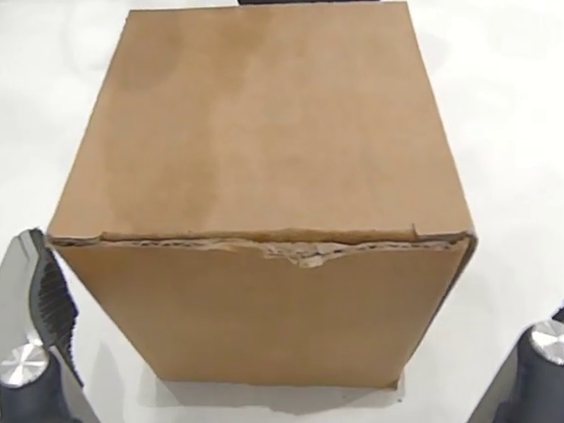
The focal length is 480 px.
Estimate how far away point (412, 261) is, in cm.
8.6
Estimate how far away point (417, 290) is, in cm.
9.5
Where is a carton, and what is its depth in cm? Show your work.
Position in the image: (264, 151)
Endpoints: (59, 203), (464, 193)
Apparent span = √((464 − 59)² + (203 − 193)²) = 405 px
True span ≈ 7.4 cm
Distance from the camera = focal length × true span ÷ apparent span = 480 × 7.4 ÷ 405 = 8.8 cm
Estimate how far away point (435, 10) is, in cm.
27.5
